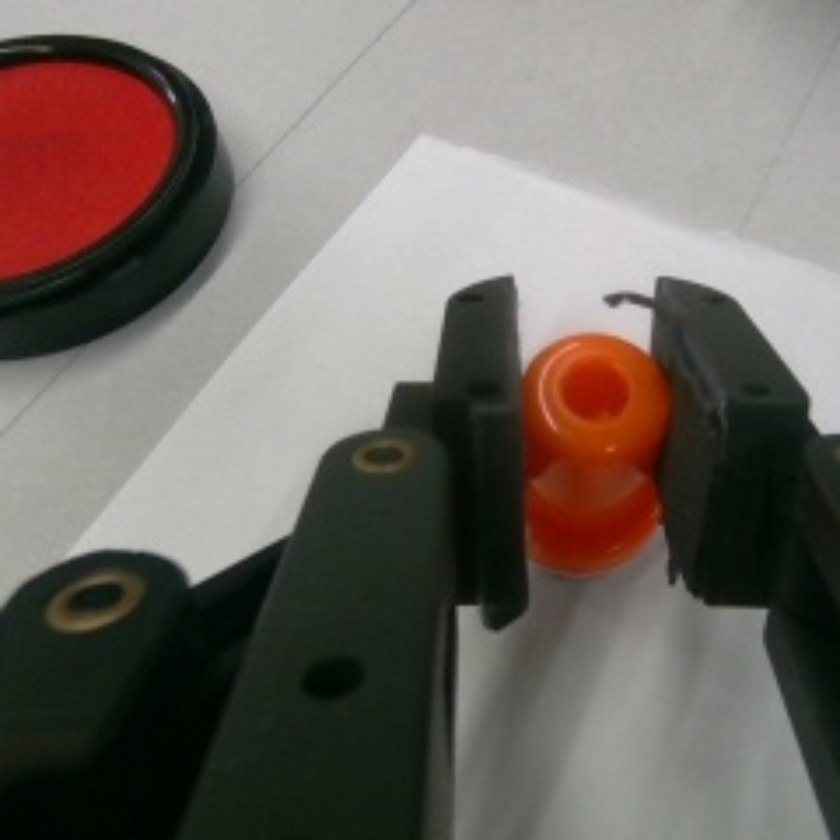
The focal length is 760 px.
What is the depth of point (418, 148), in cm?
15.3
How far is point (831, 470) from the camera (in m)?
0.070
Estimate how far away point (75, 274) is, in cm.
12.2
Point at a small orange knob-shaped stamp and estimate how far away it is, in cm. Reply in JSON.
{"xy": [596, 400], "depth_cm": 9.9}
